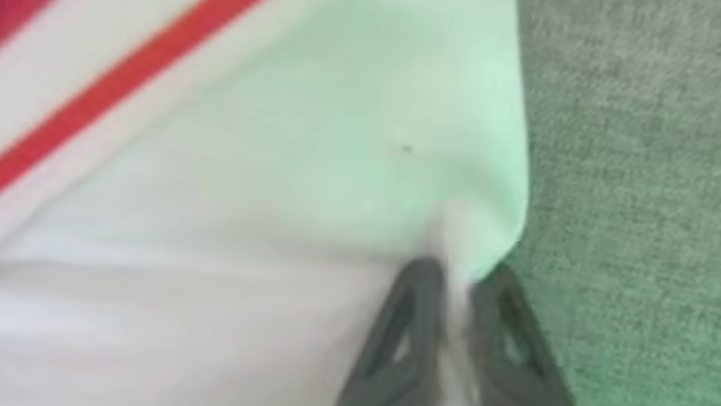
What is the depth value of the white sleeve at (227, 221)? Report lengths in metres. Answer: 0.10 metres.
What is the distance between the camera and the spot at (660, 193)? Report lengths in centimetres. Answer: 10 centimetres.
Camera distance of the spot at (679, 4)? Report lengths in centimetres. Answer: 10 centimetres.
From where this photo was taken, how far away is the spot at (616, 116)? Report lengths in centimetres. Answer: 10 centimetres.
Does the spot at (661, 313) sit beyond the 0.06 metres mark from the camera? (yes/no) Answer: Yes.
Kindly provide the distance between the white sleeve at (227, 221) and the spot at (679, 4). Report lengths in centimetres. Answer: 8 centimetres.
